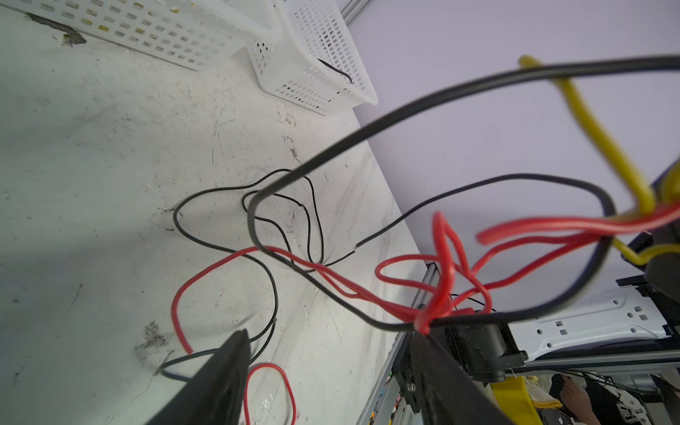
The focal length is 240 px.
Lateral offset direction of the white basket located at (291, 73) relative to the TCP: left or right? Left, as far as I can tell.
Report the white basket located at (291, 73)'s offset above or below the gripper's aim line in the end effector's frame. Give it in cm. Roughly 9.7 cm up.
In the approach direction, what's the distance between the fingertips and the white basket located at (291, 73)? Give it in cm. Still 32.1 cm.
